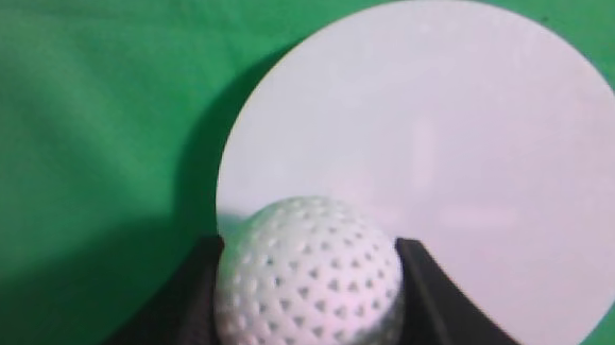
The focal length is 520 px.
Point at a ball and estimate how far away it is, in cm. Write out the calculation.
Position in the image: (310, 296)
Edges: (216, 297), (403, 297)
Span in the image = 403 - 216 = 187 px
Physical span ~ 3.5 cm
Distance from the camera = focal length * physical span / span in the image = 520 * 3.5 / 187 = 9.7 cm
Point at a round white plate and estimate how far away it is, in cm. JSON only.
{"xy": [462, 162], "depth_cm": 15.4}
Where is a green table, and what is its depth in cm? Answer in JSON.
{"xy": [70, 119], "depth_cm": 19.2}
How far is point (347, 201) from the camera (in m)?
0.16
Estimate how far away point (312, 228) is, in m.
0.10
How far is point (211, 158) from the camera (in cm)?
18.1
